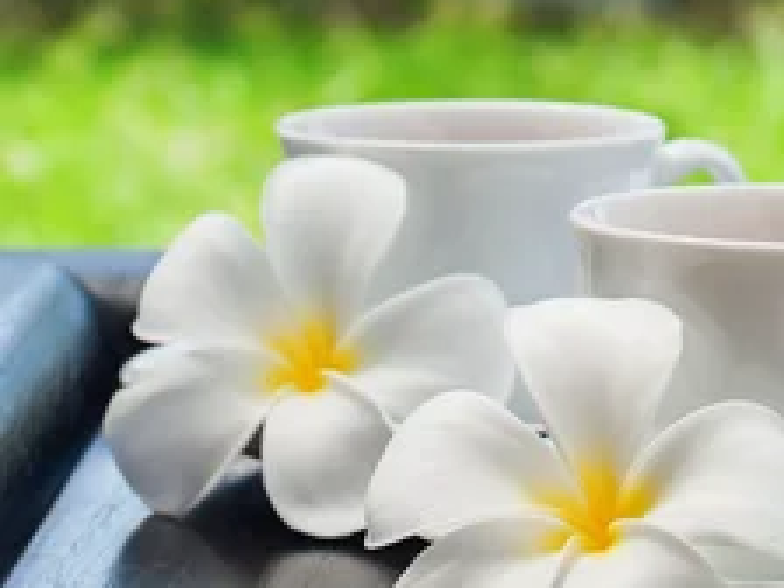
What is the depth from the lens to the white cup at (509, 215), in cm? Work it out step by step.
Edge pixels: (284, 154), (732, 157)
Real size parallel to the image plane ≈ 9.4 cm
Size in the image = √((732 − 284)² + (157 − 154)²) = 448 px
Focal length ≈ 5070 px
Distance from the camera = focal length × real size ÷ size in the image = 5070 × 9.4 ÷ 448 = 106.4 cm
